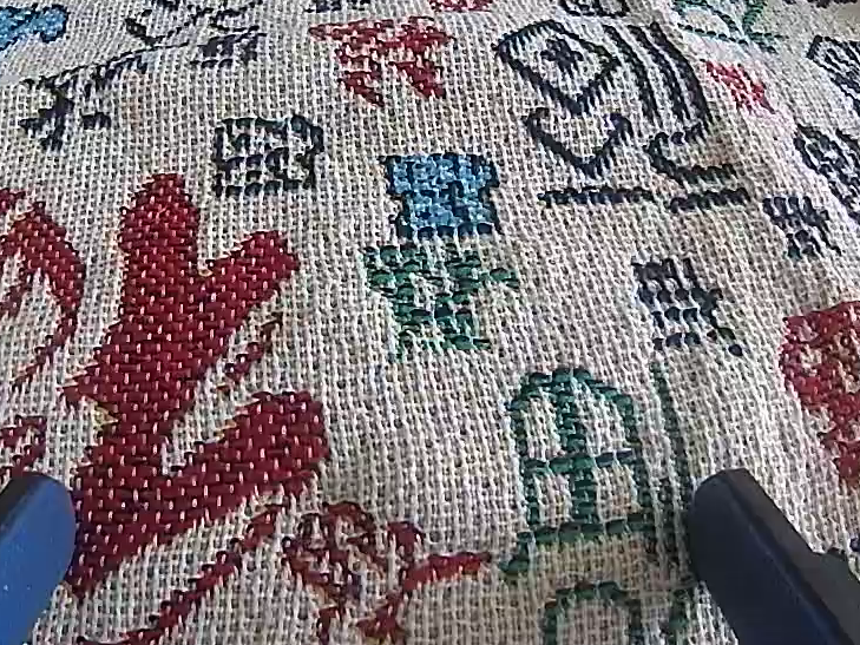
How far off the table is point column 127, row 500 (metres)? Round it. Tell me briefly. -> It's 0.00 m up.
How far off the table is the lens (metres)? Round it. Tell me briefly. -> It's 0.11 m up.
